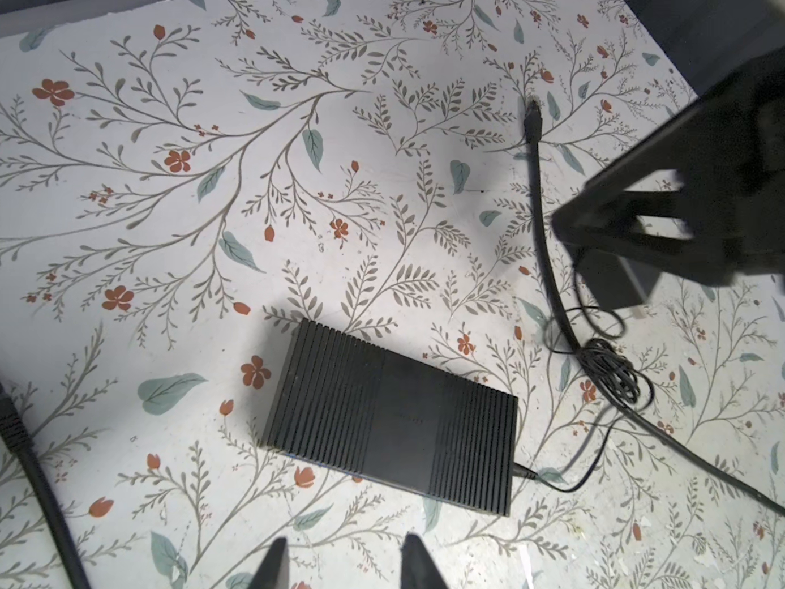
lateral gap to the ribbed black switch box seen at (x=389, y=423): Right by 26 mm
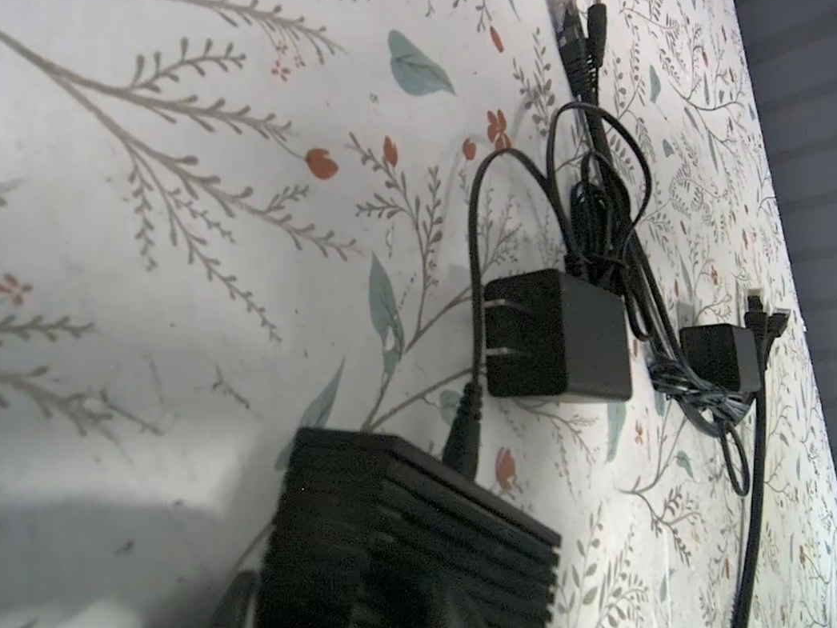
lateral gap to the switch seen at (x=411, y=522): Right by 14 mm
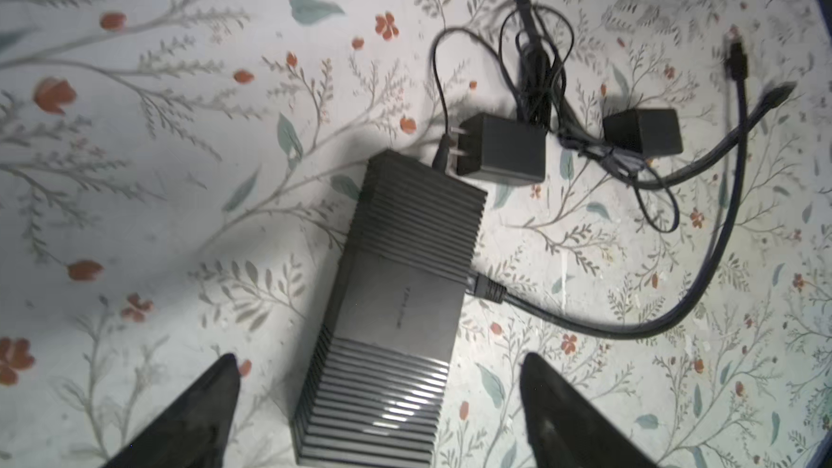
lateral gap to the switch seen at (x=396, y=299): Right by 11 mm
